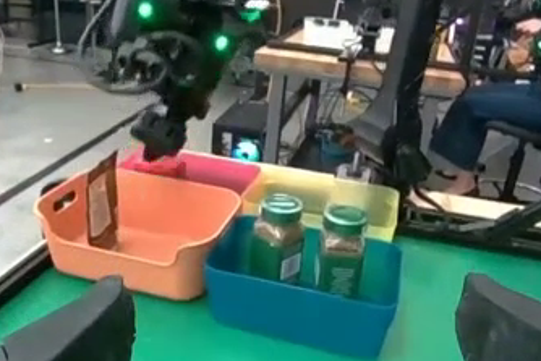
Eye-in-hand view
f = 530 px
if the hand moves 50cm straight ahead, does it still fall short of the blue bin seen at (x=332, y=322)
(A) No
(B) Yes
(A)
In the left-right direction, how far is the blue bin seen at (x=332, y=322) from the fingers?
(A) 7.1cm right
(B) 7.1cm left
(A)
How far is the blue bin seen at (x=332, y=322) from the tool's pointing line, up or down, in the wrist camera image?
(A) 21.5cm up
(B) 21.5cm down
(B)
